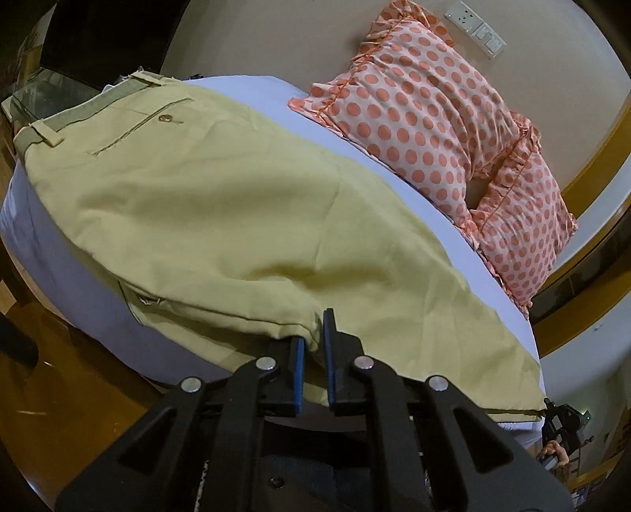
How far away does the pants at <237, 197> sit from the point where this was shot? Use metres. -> 0.145 m
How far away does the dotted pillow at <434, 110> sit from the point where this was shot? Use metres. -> 0.409 m
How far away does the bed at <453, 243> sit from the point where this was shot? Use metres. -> 0.428 m
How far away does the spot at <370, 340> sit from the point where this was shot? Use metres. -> 0.159 m
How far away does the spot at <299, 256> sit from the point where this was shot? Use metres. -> 0.153 m
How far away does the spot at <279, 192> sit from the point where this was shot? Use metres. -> 0.166 m
